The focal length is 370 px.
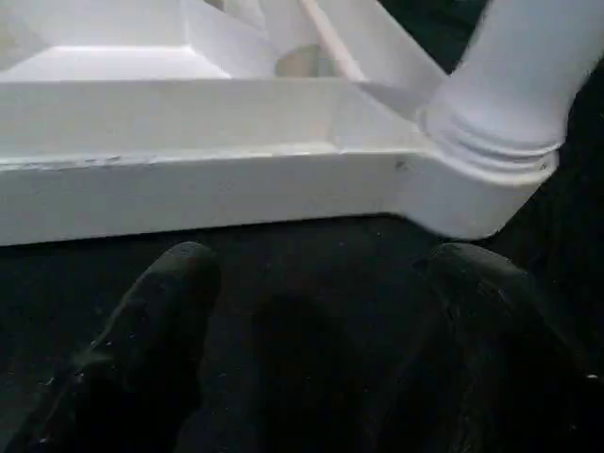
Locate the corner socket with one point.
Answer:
(491, 169)

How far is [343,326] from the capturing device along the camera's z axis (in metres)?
0.175

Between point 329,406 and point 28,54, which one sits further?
point 28,54

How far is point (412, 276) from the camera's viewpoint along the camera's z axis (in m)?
0.199

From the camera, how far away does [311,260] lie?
19.8 centimetres

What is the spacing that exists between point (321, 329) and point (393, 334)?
0.034 metres

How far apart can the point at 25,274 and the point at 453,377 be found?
0.200m

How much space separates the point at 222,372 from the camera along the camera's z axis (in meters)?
0.154

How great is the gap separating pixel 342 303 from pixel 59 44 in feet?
1.025

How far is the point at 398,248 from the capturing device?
0.689 ft

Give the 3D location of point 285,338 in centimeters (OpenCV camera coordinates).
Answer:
(-0.8, 4.8, 16.7)

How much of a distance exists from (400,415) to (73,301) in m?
0.149

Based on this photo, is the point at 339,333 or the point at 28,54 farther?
the point at 28,54

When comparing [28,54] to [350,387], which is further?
[28,54]

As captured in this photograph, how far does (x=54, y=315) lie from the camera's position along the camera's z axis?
15.9 centimetres

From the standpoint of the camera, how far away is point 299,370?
0.159 meters

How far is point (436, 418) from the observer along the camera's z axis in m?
0.151

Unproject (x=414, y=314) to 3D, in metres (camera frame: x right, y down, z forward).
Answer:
(0.055, 0.042, 0.183)
